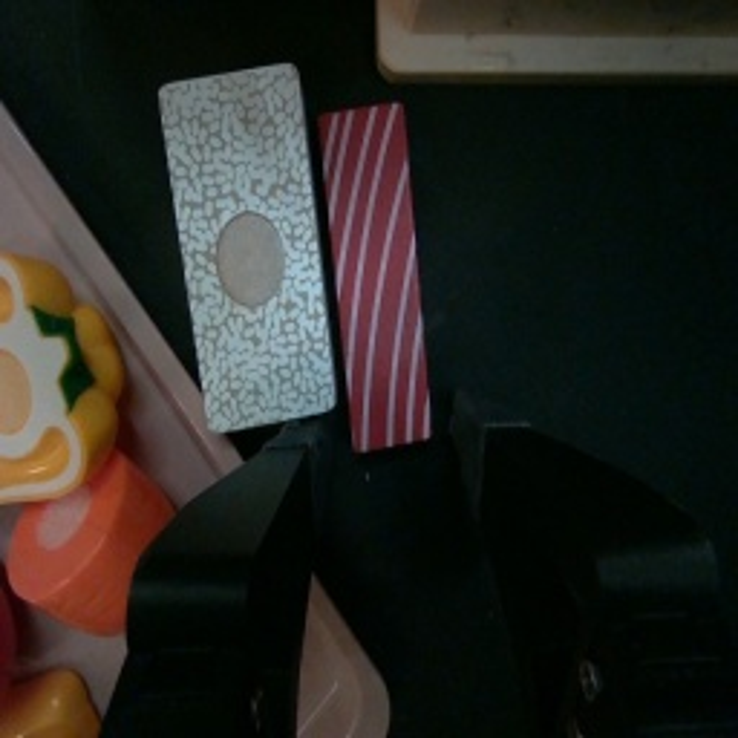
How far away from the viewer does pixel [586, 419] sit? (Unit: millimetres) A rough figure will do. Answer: approximately 146 mm
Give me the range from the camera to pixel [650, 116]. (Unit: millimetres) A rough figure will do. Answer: approximately 140 mm
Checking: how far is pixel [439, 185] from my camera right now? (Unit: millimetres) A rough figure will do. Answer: approximately 137 mm
